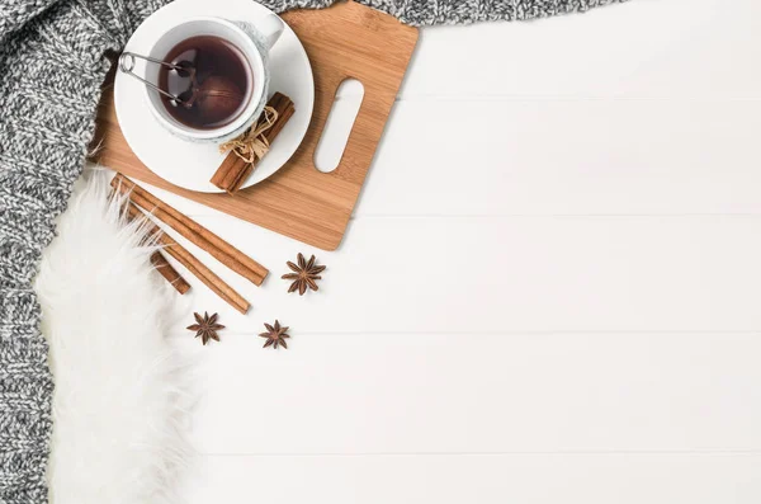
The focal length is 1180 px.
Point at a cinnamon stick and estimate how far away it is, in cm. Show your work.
Position in the image: (193, 231)
Edges: (113, 178), (263, 278)
Span in the image = √((263 − 113)² + (278 − 178)²) = 180 px
Real span ≈ 14.3 cm
Distance from the camera = focal length × real span ÷ span in the image = 1180 × 14.3 ÷ 180 = 93.7 cm
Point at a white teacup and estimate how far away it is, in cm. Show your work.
Position in the image: (254, 64)
Edges: (164, 126), (277, 15)
Span in the image = √((277 − 164)² + (126 − 15)²) = 158 px
Real span ≈ 11.5 cm
Distance from the camera = focal length × real span ÷ span in the image = 1180 × 11.5 ÷ 158 = 85.9 cm
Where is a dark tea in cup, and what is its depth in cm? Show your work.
Position in the image: (206, 83)
Edges: (203, 36), (208, 128)
Span in the image = √((208 − 203)² + (128 − 36)²) = 92 px
Real span ≈ 6.8 cm
Distance from the camera = focal length × real span ÷ span in the image = 1180 × 6.8 ÷ 92 = 87.2 cm
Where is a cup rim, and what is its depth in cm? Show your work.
Position in the image: (253, 99)
Edges: (193, 139), (241, 28)
Span in the image = √((241 − 193)² + (139 − 28)²) = 121 px
Real span ≈ 8.7 cm
Distance from the camera = focal length × real span ÷ span in the image = 1180 × 8.7 ÷ 121 = 84.8 cm
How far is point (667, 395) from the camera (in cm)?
97.1
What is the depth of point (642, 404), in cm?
97.0
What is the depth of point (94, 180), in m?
0.921
